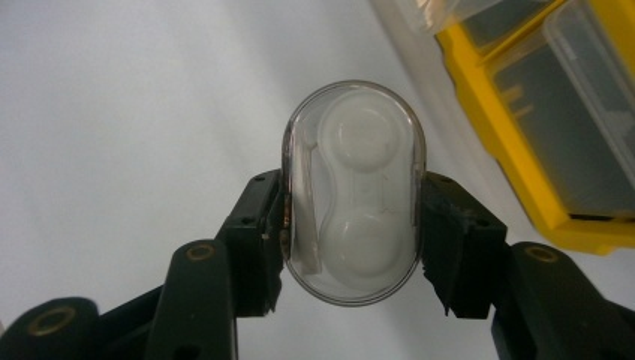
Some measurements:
Query: I'd like the distance from the camera to the surface at (x=35, y=176).
[1] 5.7 inches
[2] 9.0 inches
Result: [2]
Query: In this image, is the surface at (x=89, y=141) over 20 inches away from the camera?
[1] No
[2] Yes
Result: [1]
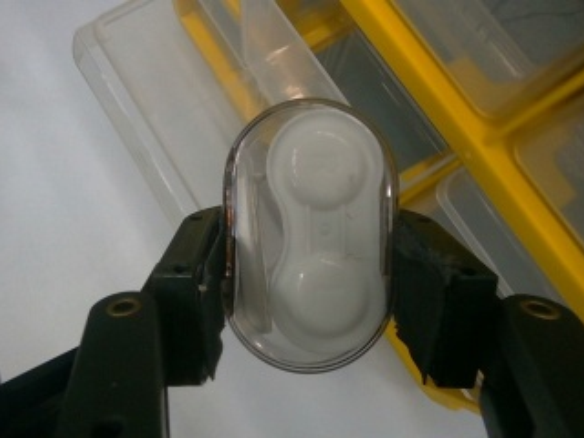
Query: I'd like the distance from the camera to the surface at (x=283, y=316).
[1] 3.2 inches
[2] 1.6 inches
Result: [1]
Query: In this image, is the surface at (x=95, y=272) over 7 inches away from the camera?
[1] Yes
[2] No
Result: [1]
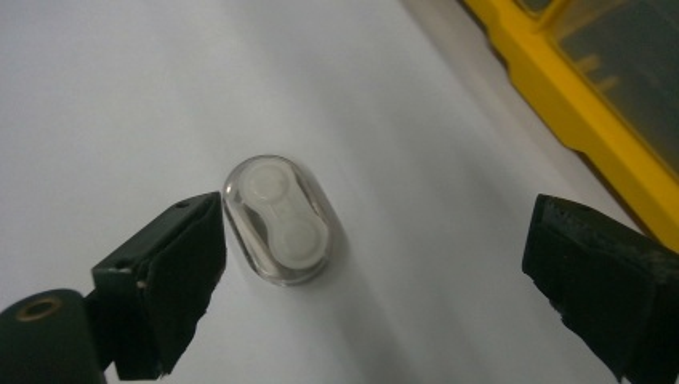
Query: I'd like the distance from the camera to the surface at (x=454, y=109).
[1] 7.9 inches
[2] 11.9 inches
Result: [1]
Query: In this image, is the surface at (x=276, y=100) over 16 inches away from the camera?
[1] Yes
[2] No
Result: [2]
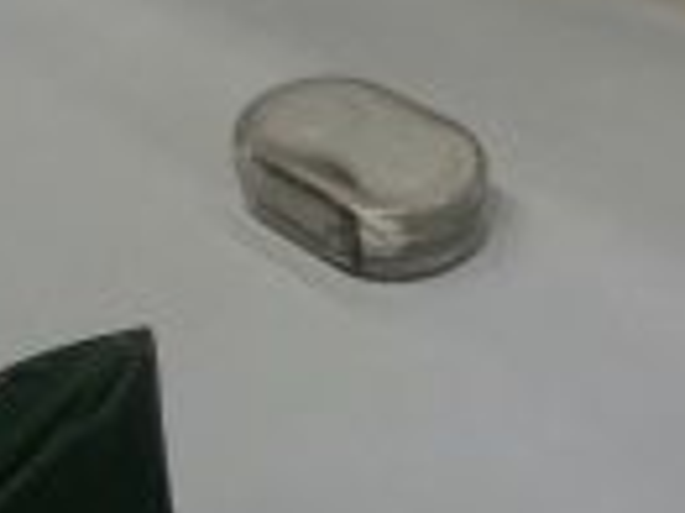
Query: I'd like the distance from the camera to the surface at (x=332, y=410).
[1] 8.8 inches
[2] 12.4 inches
[3] 6.3 inches
[4] 4.5 inches
Result: [1]
Query: In this image, is the surface at (x=373, y=128) over 19 inches away from the camera?
[1] Yes
[2] No
Result: [2]
